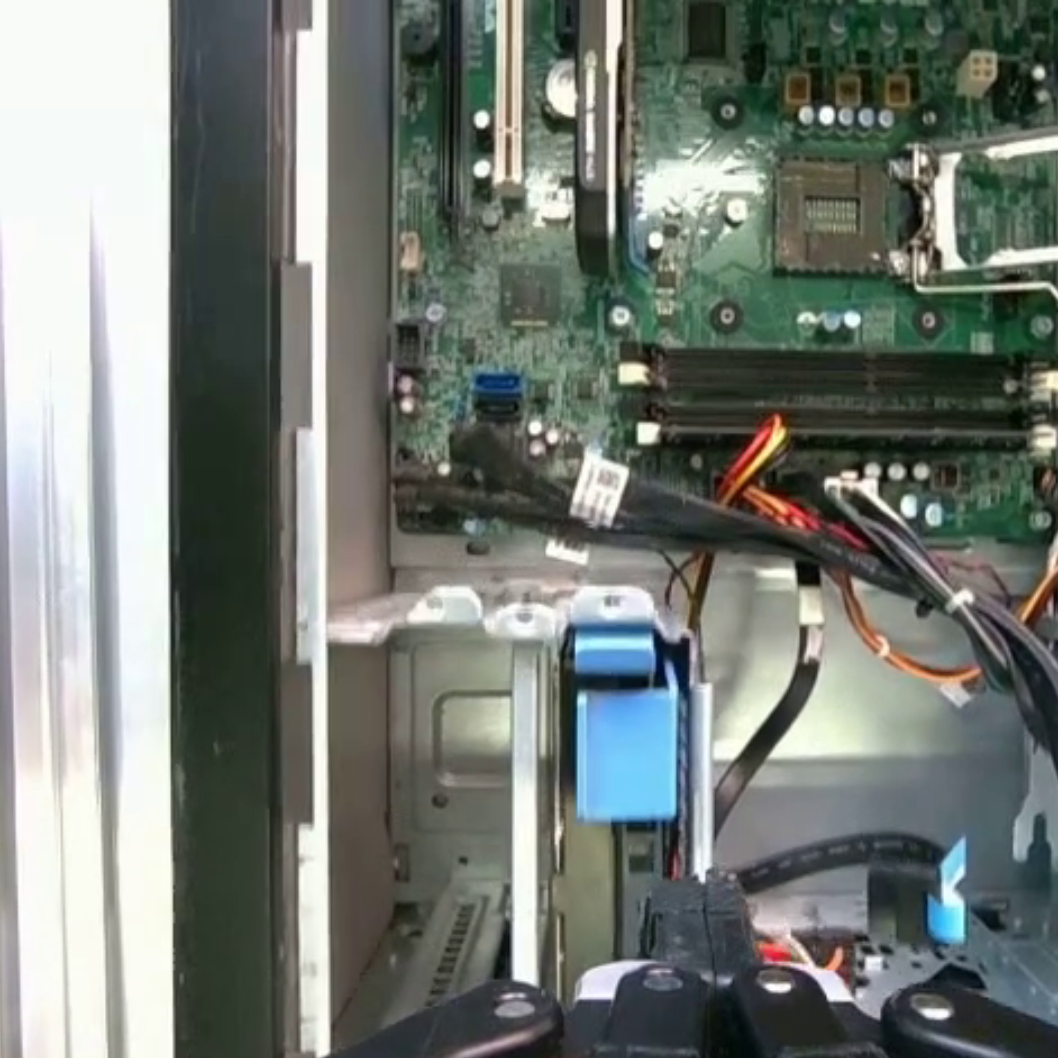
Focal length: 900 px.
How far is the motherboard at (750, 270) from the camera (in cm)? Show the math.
Real size: about 23.4 cm
Edge pixels: (396, 270), (1050, 270)
Size in pixels = 1050 - 396 = 654 px
Distance = focal length * real size / size in pixels = 900 * 23.4 / 654 = 32.2 cm
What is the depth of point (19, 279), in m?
0.33
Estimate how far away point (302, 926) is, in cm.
17.2
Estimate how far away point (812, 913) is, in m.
0.33
